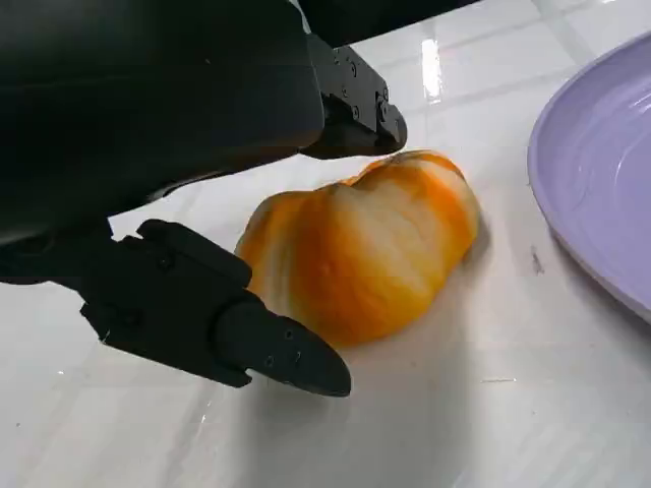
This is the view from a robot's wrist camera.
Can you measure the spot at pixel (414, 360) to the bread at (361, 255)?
I'd say 4.4 centimeters.
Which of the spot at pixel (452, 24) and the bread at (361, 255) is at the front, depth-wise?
The bread at (361, 255), by the look of it.
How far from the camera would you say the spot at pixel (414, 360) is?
Approximately 14.4 centimeters.
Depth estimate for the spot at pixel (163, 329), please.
Maybe 8.5 centimeters.
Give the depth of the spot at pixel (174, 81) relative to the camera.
Maybe 6.2 centimeters.
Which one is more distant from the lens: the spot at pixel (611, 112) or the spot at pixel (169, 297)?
It would be the spot at pixel (611, 112).
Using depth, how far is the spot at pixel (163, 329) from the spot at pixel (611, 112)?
roughly 19.9 centimeters
